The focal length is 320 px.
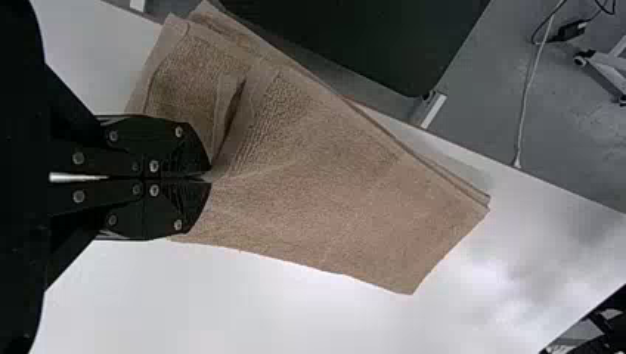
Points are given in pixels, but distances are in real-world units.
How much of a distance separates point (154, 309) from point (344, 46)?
63.4 cm

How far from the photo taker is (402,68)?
80.0 cm

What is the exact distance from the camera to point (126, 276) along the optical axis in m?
0.339

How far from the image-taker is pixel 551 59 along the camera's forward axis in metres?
1.300

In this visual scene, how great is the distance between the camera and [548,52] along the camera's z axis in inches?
50.21

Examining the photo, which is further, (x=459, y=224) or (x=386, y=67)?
(x=386, y=67)

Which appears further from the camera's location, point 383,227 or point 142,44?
point 383,227

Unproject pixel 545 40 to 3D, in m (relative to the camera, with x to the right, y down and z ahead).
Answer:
(0.884, -0.525, 1.232)

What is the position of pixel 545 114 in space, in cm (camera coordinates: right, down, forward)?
(104.4, -28.2, 145.6)

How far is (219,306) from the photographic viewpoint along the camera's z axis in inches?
15.85

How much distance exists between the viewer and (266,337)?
46.5 centimetres

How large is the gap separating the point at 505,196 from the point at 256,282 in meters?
0.347

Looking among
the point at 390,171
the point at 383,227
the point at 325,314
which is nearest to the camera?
the point at 390,171

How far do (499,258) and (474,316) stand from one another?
157 millimetres

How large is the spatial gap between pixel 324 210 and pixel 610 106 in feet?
6.194

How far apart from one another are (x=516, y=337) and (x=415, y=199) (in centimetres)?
58.6

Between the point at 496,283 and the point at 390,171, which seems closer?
the point at 390,171

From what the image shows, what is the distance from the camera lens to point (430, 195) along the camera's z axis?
0.351m

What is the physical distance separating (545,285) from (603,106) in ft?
4.655

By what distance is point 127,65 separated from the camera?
23.5 cm

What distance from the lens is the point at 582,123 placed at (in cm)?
154.7

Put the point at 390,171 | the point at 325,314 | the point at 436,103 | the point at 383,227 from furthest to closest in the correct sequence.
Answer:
the point at 436,103 > the point at 325,314 > the point at 383,227 > the point at 390,171

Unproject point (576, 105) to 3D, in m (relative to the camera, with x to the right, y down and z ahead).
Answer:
(1.200, -0.326, 1.472)
